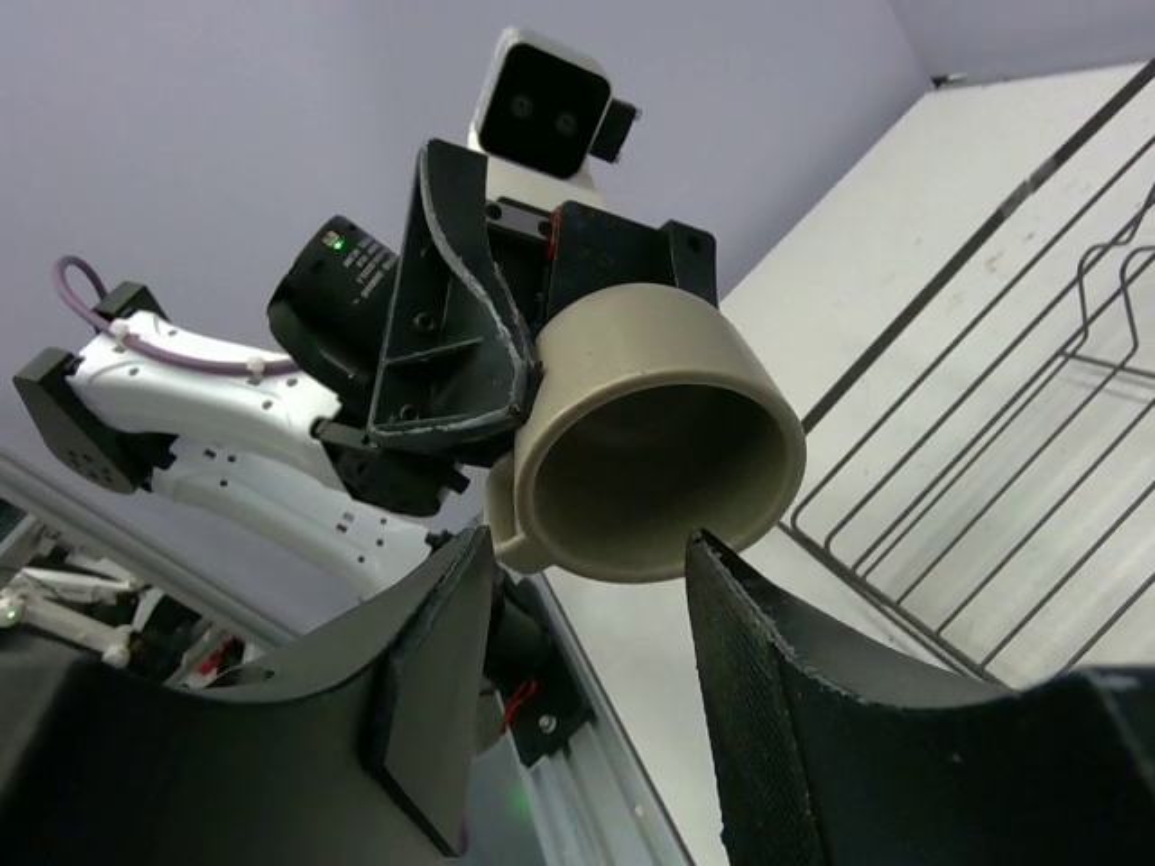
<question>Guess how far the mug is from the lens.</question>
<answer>19.7 cm</answer>
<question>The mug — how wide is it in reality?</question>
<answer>6.4 cm</answer>
